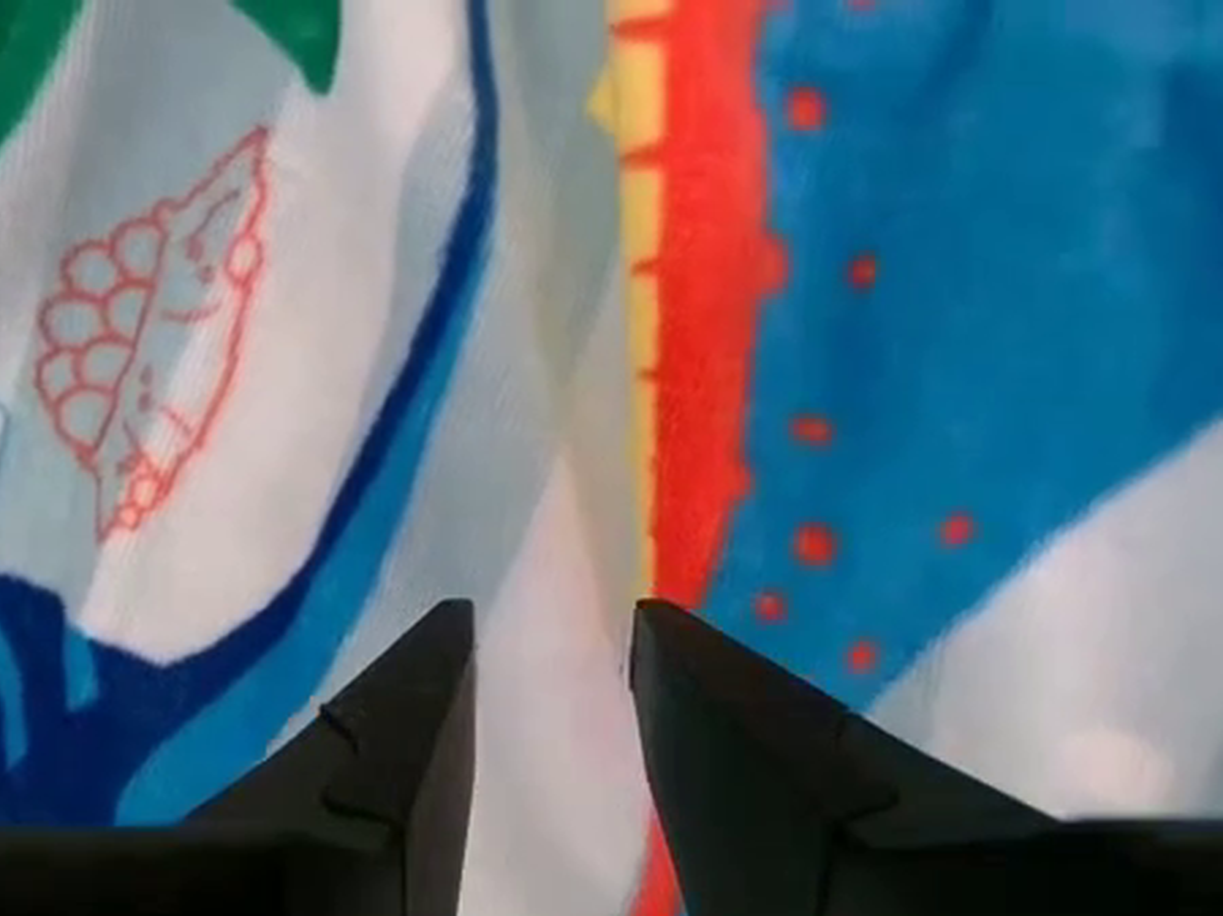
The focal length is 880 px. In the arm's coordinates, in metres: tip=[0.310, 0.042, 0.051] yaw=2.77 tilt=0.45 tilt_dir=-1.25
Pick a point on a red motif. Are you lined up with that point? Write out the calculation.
Red motif: at (142, 313)
Going straight down, the gripper lands at: (624, 593)
Offset right in the image ≈ -0.091 m
Offset up in the image ≈ 0.052 m
Image right, in the arm's axes = (cos(yaw), sin(yaw)) = (cos(2.77), sin(2.77)) = (-0.932, 0.363)
Image up, in the arm's axes = (-sin(yaw), cos(yaw)) = (-0.363, -0.932)
Move = offset right × image right + offset up × image up = -0.091 × (-0.932, 0.363) + 0.052 × (-0.363, -0.932) = (0.066, -0.081) m
Target = tip + move = (0.310, 0.042) + (0.066, -0.081) = (0.376, -0.039) m
Distance to move = √(0.066² + (-0.081)²) = 0.104 m
Lined up (within 0.02 m)? 0.104 ≥ 0.02, so no
